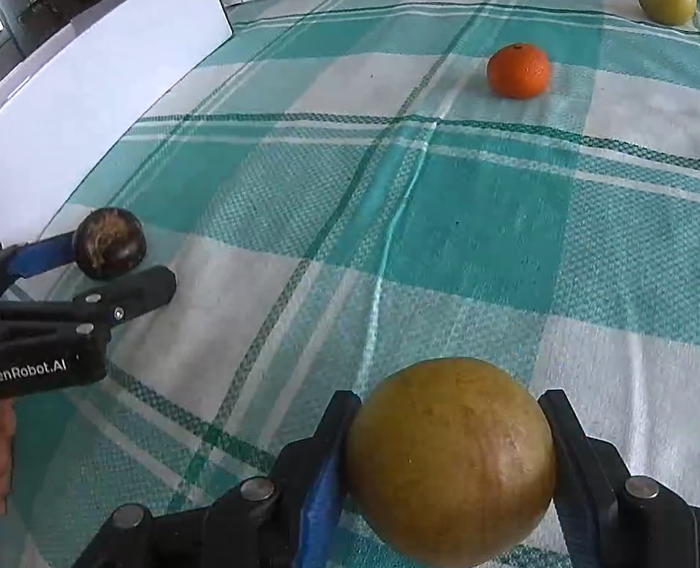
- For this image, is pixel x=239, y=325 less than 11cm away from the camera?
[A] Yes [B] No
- B
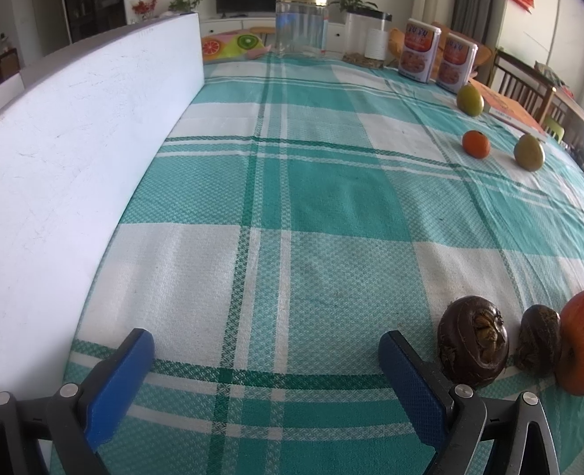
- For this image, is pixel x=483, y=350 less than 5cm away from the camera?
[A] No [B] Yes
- A
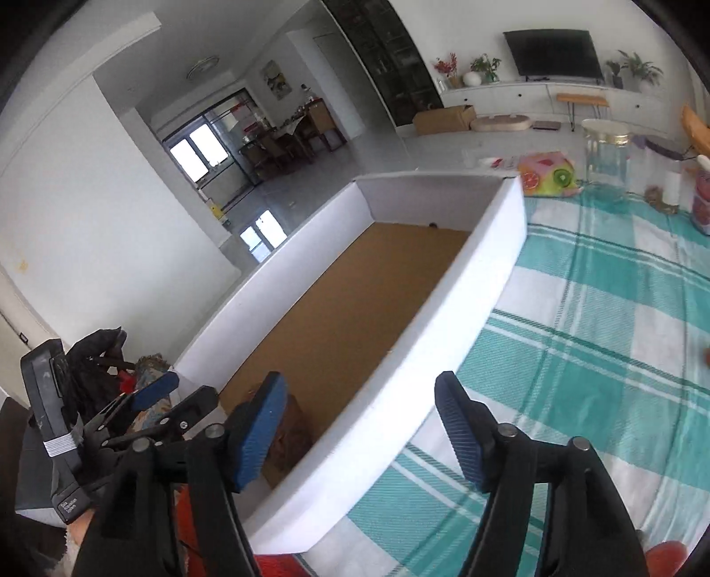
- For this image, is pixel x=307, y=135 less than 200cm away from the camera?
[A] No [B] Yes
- A
